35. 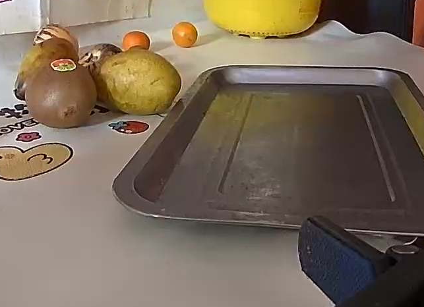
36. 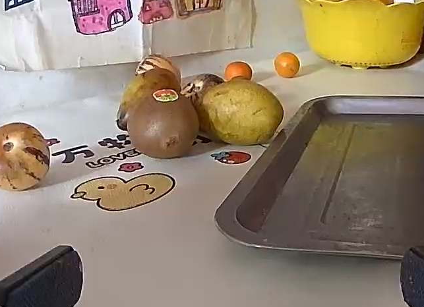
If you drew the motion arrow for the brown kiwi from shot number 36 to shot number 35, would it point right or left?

left

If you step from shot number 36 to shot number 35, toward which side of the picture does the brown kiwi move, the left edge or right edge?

left edge

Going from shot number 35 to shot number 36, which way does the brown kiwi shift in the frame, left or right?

right

